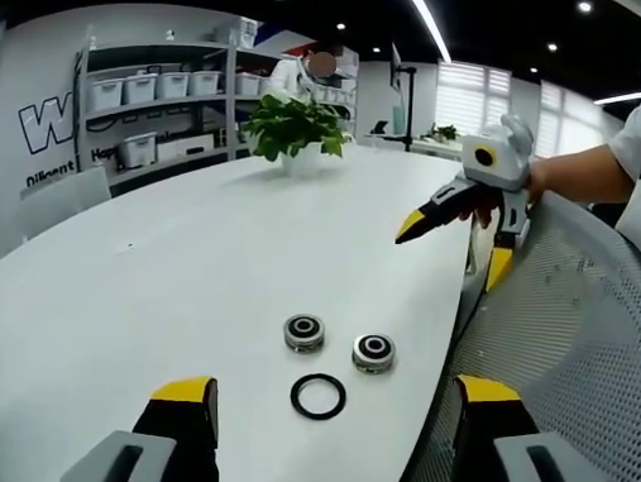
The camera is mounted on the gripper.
Can you estimate how far the point at (230, 418) is from the point at (182, 246) (centimeters)? Answer in JSON.
Answer: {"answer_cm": 36.8}
How far back is the point at (249, 400) relative to the point at (460, 392), as seen by the camera (centimeters)? Answer in JSON.
Answer: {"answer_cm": 11.7}
The point at (230, 418) — depth (centimeters)? Answer in JSON.
Answer: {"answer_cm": 18.2}
